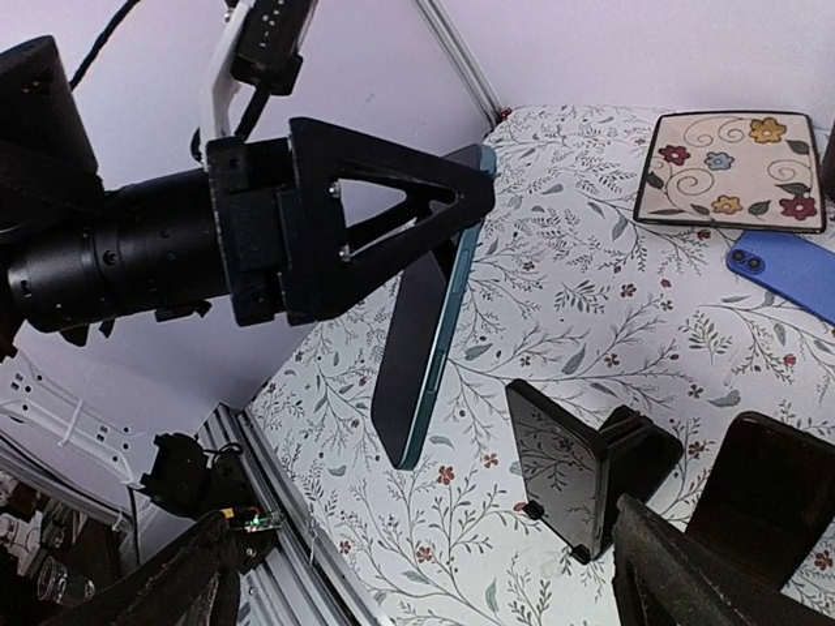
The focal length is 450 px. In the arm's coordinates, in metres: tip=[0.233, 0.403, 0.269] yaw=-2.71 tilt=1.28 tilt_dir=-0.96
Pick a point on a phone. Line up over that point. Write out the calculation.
Phone: pixel (433, 283)
Spot straight below the gripper: (614, 601)
Gap right in the picture ≈ -0.007 m
Gap up in the picture ≈ 0.114 m
Picture right, in the arm's axes = (cos(yaw), sin(yaw)) = (cos(-2.71), sin(-2.71)) = (-0.908, -0.418)
Picture up, in the arm's axes = (-sin(yaw), cos(yaw)) = (0.418, -0.908)
Move = gap right × picture right + gap up × picture up = -0.007 × (-0.908, -0.418) + 0.114 × (0.418, -0.908) = (0.054, -0.101) m
Goal = tip + move = (0.233, 0.403) + (0.054, -0.101) = (0.287, 0.302) m
Distance to move = √(0.054² + (-0.101)²) = 0.115 m
Lined up to begin with (within 0.02 m)? 0.115 ≥ 0.02, so no
